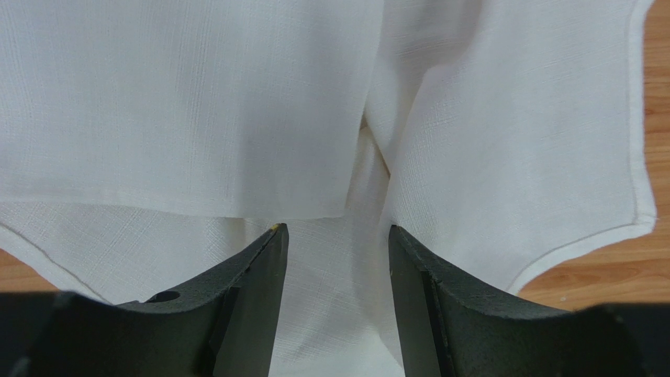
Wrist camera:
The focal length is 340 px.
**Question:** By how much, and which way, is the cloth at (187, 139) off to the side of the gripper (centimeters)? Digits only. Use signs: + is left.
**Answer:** +7.2

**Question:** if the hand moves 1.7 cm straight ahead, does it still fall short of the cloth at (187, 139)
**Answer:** Yes

